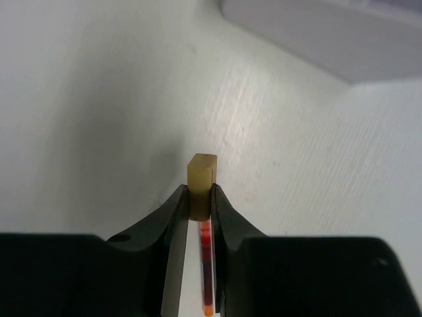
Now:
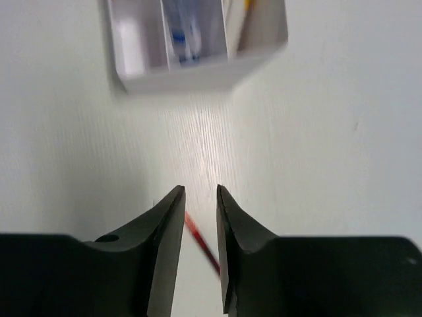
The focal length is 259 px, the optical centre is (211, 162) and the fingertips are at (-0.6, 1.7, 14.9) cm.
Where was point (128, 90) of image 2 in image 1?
[223, 8]
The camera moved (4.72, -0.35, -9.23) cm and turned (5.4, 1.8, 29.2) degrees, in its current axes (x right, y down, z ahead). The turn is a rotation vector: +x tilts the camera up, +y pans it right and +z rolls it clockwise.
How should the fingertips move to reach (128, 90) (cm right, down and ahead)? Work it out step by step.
In image 1: (223, 8)
Lens distortion: small
With the camera's turn undone = (223, 8) rotated by (-5.4, -1.8, -29.2) degrees = (148, 53)
Shift in y = 53 − 90 = -37 px
Pixels from centre = 53 − 162 = -109 px
Depth = (focal length × move down − pixels from centre × move ahead) ÷ shift = (259 × (-0.35) − (-109) × (-9.23)) ÷ (-37) = (-90.65 − 1006.07) ÷ (-37) = -1096.72 ÷ (-37) = 29.6 cm
Right of the camera = (x − centre x) × depth ÷ focal length = (128 − 211) × 29.6 ÷ 259 = -9.5 cm
Down from the camera = (y − centre y) × depth ÷ focal length = (90 − 162) × 29.6 ÷ 259 = -8.2 cm
Offset = (right, down, depth) − fingertips = (-9.5, -8.2, 29.6) − (-0.6, 1.7, 14.9) = (-8.9, -9.9, 14.7) cm
Between the fingers? no
